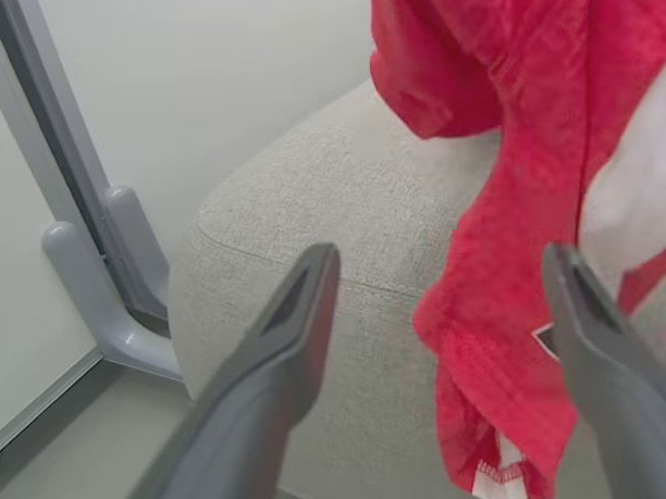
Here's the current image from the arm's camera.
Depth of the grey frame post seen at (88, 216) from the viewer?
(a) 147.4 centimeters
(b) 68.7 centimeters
b
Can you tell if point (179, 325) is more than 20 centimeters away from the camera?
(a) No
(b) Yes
b
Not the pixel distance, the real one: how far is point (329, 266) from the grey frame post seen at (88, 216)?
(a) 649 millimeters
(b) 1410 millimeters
a
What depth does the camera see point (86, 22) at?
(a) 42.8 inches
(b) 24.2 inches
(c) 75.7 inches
b
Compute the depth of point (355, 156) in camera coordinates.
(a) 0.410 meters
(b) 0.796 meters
a
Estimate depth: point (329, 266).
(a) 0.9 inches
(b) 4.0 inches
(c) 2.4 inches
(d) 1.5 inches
b
